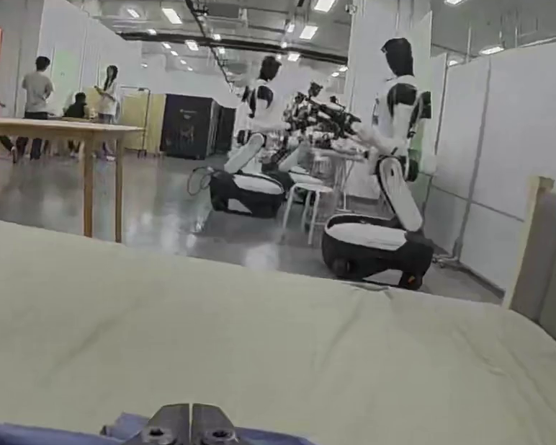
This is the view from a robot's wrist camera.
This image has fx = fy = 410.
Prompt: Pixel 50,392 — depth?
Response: approximately 0.41 meters

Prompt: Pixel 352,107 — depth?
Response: approximately 5.80 meters

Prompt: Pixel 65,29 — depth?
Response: approximately 6.42 meters

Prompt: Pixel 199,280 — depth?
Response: approximately 0.91 meters

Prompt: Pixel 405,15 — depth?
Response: approximately 5.47 meters

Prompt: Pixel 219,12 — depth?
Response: approximately 8.03 meters

